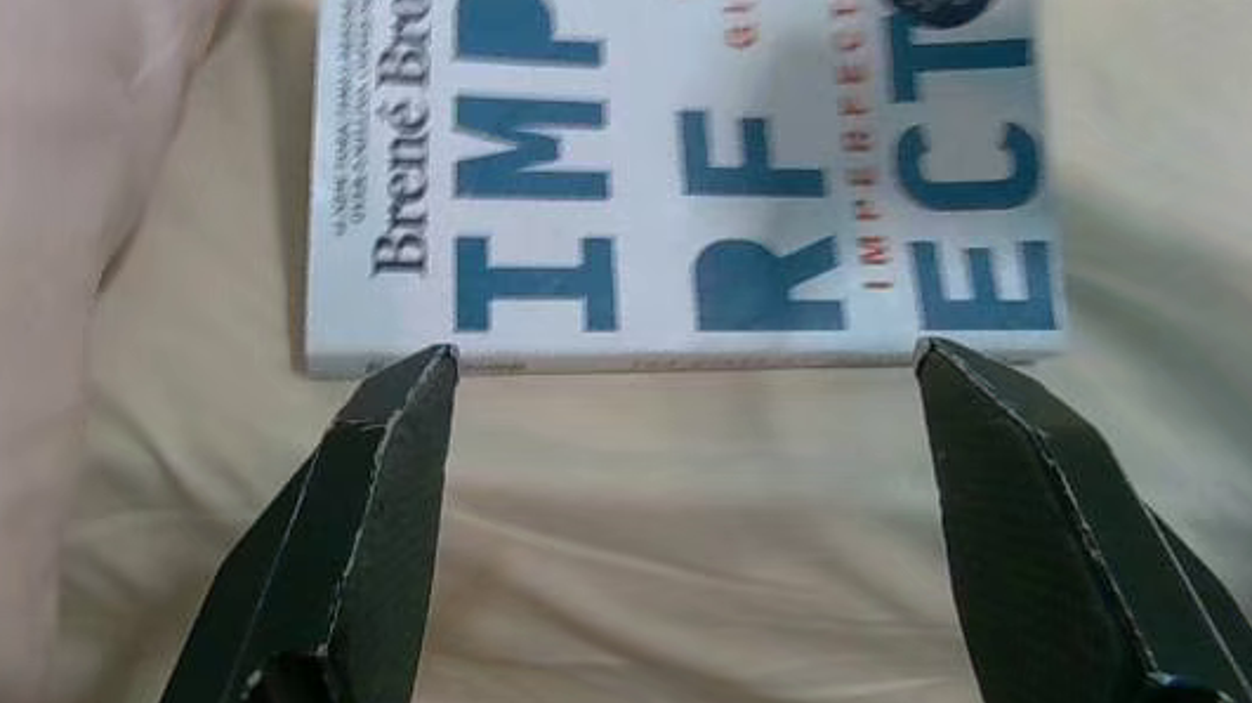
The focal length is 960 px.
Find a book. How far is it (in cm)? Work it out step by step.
Location: (673, 123)
Edges: (314, 93), (1040, 93)
Size in the image = 1040 - 314 = 726 px
Actual size ≈ 18.9 cm
Depth = focal length · actual size / size in the image = 960 · 18.9 / 726 = 25.0 cm
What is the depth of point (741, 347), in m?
0.231
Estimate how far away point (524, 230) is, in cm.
23.1
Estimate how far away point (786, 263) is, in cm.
24.0
